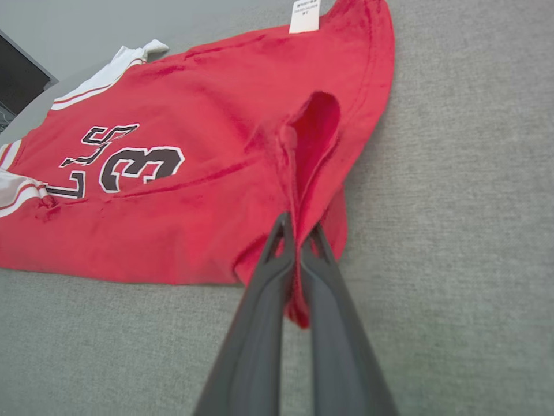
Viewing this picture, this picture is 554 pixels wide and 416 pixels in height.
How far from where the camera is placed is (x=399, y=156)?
14.0cm

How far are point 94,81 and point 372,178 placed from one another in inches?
15.37

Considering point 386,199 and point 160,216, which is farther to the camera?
point 160,216

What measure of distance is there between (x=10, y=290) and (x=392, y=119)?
12.49 inches

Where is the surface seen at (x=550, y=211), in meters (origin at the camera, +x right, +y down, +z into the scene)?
(0.111, 0.001, 0.103)

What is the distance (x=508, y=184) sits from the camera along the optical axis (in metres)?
0.11

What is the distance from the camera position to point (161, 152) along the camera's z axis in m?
0.21

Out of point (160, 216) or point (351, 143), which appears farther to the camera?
point (160, 216)

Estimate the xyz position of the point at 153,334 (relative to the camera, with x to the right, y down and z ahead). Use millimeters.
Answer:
(-67, 69, 158)

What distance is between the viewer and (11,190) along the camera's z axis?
0.25 meters

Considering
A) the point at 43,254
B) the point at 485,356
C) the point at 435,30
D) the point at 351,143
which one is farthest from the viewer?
the point at 43,254

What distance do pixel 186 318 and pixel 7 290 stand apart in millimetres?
193

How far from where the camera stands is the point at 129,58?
35.5 cm

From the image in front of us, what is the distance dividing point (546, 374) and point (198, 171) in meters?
0.19

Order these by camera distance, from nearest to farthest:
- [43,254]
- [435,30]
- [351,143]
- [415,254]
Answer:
[415,254]
[351,143]
[435,30]
[43,254]

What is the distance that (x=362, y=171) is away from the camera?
0.14 meters

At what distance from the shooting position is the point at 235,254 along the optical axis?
14.2cm

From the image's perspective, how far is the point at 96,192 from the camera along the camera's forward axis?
22.4 centimetres

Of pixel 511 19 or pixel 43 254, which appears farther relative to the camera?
pixel 43 254

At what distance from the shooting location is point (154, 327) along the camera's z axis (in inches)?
6.31

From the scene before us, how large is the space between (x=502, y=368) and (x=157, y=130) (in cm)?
25.6

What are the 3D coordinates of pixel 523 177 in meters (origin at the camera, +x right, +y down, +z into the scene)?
(0.108, -0.013, 0.112)

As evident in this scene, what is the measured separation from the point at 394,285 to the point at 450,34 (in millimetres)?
165
